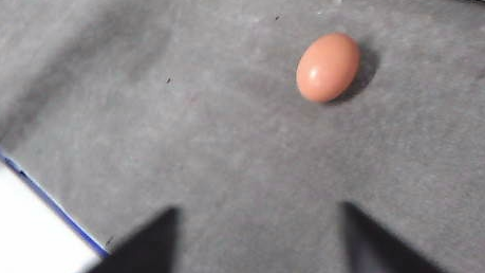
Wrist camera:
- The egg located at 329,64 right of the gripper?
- yes
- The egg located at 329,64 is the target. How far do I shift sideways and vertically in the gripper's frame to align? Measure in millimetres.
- 51 mm to the right, then 27 mm down
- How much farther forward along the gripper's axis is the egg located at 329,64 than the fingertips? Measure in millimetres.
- about 233 mm
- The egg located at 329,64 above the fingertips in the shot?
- yes
